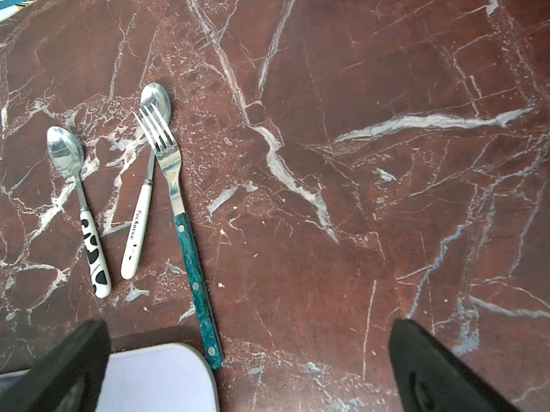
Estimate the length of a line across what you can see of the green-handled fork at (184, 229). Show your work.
True size ≈ 21.5 cm
Edges: (149, 107), (222, 355)
Size in pixels = √((222 - 149)² + (355 - 107)²) = 259 px
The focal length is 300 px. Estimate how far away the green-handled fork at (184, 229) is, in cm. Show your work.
Distance from the camera = focal length · true size / size in pixels = 300 · 21.5 / 259 = 24.9 cm
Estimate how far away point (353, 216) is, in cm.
22.8
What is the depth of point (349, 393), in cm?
20.3
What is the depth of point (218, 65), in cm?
30.2
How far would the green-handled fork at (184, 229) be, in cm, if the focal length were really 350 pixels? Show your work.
Distance from the camera = focal length · true size / size in pixels = 350 · 21.5 / 259 = 29.1 cm
